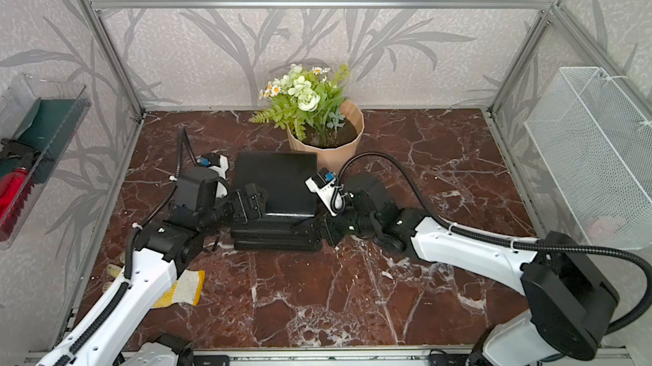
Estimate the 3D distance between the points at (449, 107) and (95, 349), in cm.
116.3
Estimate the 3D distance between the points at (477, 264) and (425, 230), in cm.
9.3
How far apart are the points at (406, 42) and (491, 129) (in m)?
0.41
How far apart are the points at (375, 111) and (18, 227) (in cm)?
97.3
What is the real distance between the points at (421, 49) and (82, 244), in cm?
107.6
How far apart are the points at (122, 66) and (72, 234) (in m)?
0.49
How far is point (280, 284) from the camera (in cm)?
87.1
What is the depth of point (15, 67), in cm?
75.0
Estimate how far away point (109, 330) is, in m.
0.45
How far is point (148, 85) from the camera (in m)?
1.19
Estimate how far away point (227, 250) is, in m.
0.93
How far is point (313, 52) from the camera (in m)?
1.11
